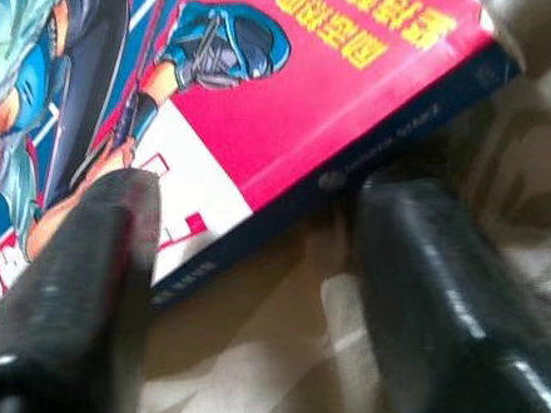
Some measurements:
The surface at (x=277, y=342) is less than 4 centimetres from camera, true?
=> No.
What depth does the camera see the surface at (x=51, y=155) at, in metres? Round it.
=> 0.16 metres.
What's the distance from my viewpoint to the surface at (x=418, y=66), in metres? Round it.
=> 0.08 metres.
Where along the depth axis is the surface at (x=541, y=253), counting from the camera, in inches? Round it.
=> 3 inches.
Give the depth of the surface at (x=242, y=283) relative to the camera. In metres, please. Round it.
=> 0.11 metres.
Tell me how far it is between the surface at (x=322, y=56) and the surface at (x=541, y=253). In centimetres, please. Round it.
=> 5 centimetres.
